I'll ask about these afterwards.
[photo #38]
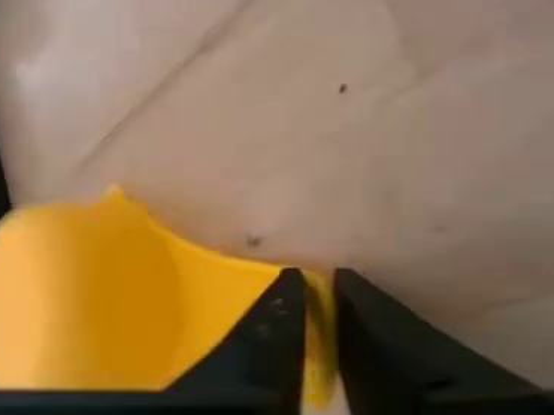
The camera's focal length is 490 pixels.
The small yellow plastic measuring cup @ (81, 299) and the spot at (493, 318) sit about 99 millimeters from each other.
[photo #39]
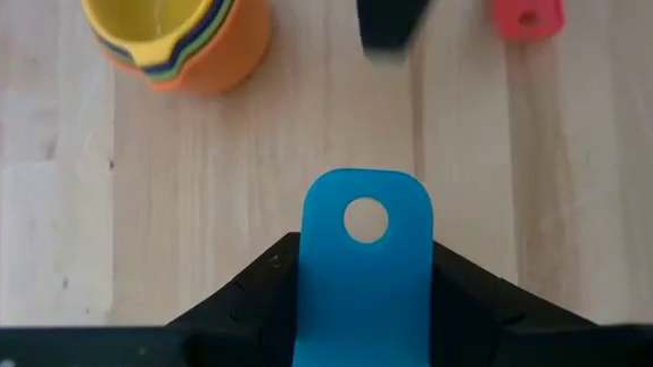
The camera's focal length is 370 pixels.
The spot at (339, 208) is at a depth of 85 millimeters.
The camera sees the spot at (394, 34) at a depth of 97 millimeters.
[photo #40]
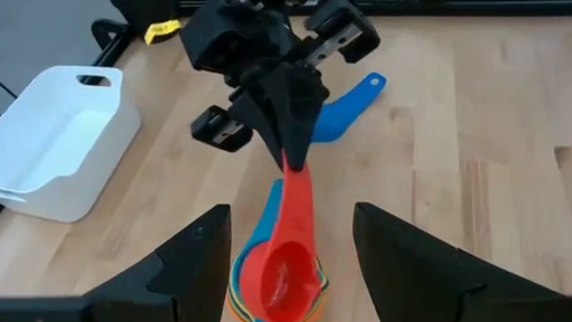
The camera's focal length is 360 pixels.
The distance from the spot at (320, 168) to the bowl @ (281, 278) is 167 millimeters.
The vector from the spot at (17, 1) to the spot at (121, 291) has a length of 3878 millimeters.
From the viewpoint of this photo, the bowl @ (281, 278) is 286 millimeters away.
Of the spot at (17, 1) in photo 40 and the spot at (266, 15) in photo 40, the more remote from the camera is the spot at (17, 1) in photo 40.
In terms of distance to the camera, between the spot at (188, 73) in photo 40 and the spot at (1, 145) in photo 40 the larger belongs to the spot at (188, 73) in photo 40.
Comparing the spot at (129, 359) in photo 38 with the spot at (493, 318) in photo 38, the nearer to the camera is the spot at (493, 318) in photo 38.
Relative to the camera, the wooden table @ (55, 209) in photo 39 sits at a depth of 237 millimeters.
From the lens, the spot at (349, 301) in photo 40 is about 329 millimeters away.
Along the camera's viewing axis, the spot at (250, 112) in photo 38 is 121 millimeters out.
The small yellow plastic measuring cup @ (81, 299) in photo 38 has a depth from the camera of 126 millimeters.
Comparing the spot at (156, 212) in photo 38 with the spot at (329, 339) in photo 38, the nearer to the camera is the spot at (329, 339) in photo 38.
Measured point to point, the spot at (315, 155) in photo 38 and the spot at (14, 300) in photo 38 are 94 millimeters apart.
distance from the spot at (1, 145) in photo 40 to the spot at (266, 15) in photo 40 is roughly 371 millimeters
